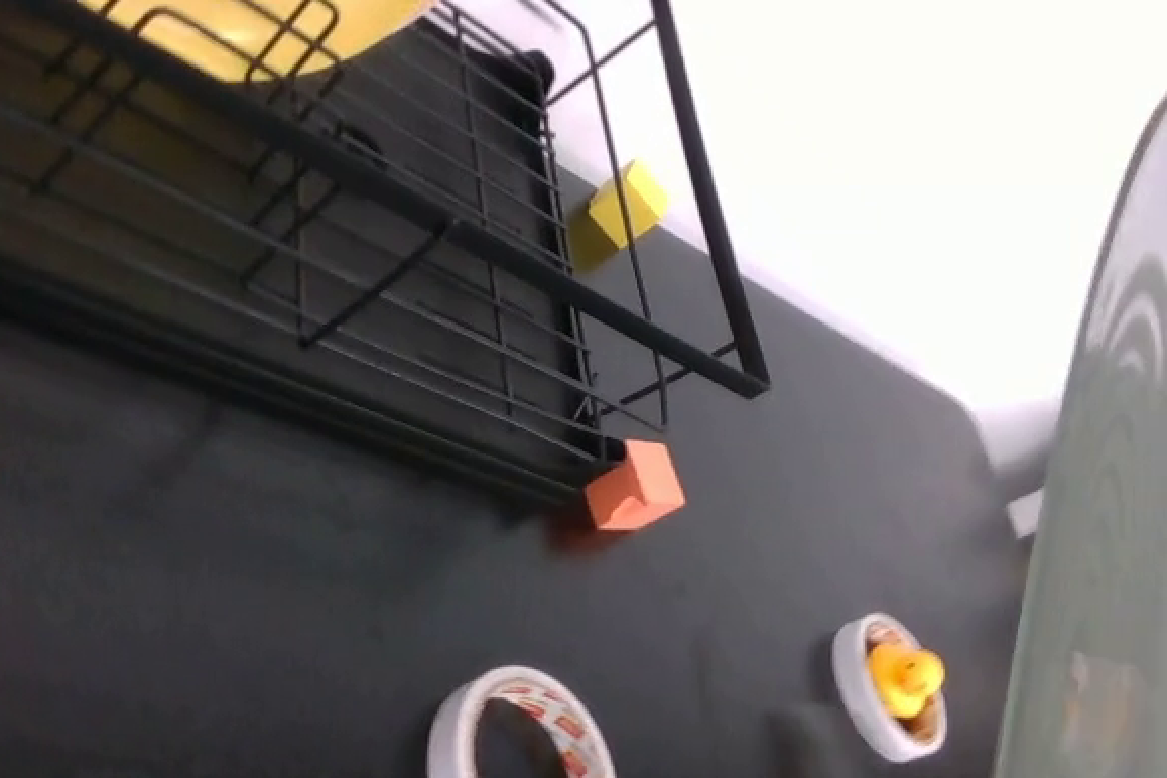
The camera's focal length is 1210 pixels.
Q1. Does the small yellow duck surpass 3cm in width? Yes or no?
A1. Yes.

Q2. Give me the depth of the small yellow duck.
A2. It's 78.0cm away.

